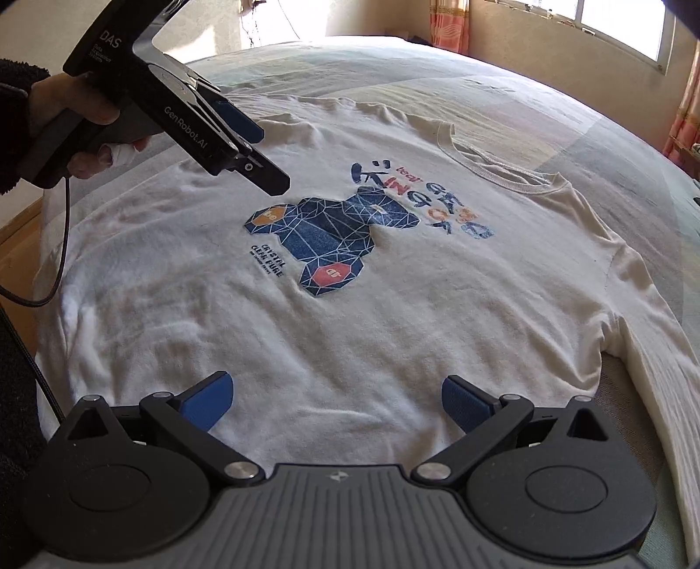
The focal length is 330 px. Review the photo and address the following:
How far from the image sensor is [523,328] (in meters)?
0.176

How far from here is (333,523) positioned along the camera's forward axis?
0.044 metres

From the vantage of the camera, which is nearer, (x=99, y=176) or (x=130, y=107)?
(x=130, y=107)

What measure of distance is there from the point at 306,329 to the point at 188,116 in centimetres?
13.7

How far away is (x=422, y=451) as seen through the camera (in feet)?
0.447

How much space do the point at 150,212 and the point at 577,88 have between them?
247.5cm

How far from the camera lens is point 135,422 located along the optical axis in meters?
0.076

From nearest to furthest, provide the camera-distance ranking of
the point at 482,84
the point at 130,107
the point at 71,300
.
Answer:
1. the point at 130,107
2. the point at 71,300
3. the point at 482,84

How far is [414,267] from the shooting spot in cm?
20.8

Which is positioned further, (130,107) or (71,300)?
(71,300)

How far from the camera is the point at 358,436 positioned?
0.467ft

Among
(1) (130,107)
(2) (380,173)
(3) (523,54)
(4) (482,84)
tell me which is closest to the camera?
(1) (130,107)

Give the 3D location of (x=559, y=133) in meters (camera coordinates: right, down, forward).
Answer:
(0.409, -0.311, 0.443)

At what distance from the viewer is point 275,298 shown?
19.2cm

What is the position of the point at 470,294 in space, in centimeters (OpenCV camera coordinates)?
(8.2, -0.4, 19.3)

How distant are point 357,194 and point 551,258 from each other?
0.169 metres

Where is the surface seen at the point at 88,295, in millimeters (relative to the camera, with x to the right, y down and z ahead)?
(-189, -4, 191)

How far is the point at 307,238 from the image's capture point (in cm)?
22.7

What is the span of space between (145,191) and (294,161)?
0.511ft

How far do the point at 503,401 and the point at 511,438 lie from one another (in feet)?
0.067

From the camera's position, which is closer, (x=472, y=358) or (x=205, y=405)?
(x=205, y=405)

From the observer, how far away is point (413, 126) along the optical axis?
1.232 ft

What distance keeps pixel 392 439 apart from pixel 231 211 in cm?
20.8
